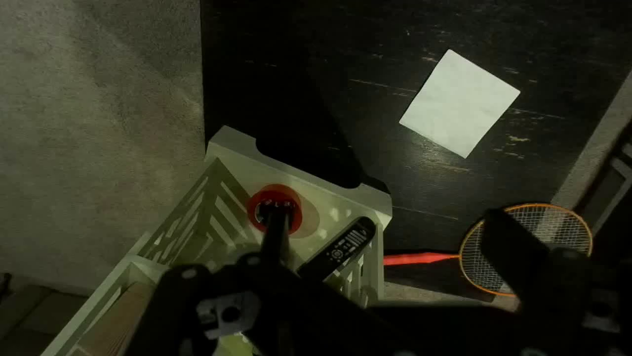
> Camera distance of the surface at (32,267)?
That's 187.7 cm.
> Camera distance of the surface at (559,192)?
That's 78.3 cm.
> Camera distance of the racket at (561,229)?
That's 83.3 cm.
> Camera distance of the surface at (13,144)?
That's 149.7 cm.
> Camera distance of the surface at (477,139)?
That's 74.4 cm.
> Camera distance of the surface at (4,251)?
That's 184.3 cm.
